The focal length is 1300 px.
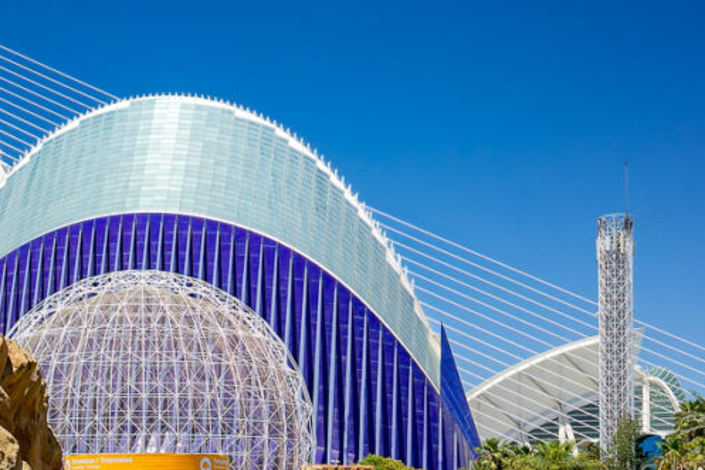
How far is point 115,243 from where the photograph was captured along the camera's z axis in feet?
237

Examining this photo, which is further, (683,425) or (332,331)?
(332,331)

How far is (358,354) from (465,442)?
937 cm

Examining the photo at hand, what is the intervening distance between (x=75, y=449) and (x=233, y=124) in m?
26.4

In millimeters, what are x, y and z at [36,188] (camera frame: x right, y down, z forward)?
(-19192, -2877, 77811)

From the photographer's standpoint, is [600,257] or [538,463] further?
[600,257]

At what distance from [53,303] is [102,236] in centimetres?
1316

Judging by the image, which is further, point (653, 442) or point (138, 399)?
point (653, 442)

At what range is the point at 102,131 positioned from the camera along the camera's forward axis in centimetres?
7867

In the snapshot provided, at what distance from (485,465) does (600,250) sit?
2598 centimetres

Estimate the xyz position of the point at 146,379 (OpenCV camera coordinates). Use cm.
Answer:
(-957, 672, 5961)

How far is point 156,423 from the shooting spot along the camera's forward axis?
2372 inches

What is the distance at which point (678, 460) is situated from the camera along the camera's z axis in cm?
5151

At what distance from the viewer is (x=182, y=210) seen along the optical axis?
2883 inches

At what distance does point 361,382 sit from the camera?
235ft

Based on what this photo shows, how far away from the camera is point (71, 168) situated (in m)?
77.2

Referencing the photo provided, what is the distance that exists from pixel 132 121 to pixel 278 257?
13492 millimetres

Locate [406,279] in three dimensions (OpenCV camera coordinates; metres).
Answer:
(3.23, 2.68, 78.97)

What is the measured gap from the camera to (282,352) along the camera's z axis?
62518mm

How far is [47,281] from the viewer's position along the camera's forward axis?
72.3 meters

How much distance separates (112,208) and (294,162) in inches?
449
